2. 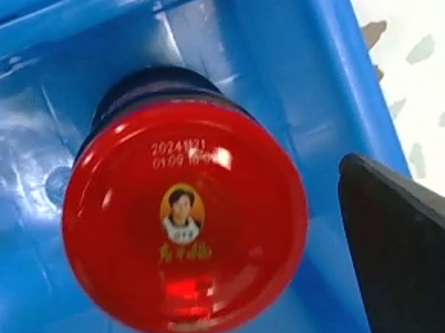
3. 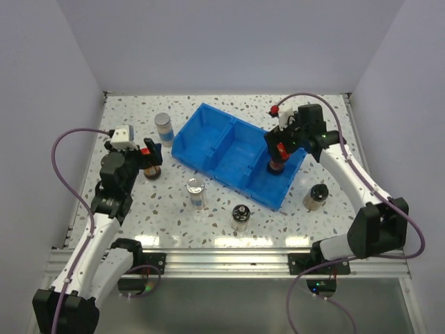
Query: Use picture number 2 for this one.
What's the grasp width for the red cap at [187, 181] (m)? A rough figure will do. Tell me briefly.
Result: I'd estimate 0.07 m.
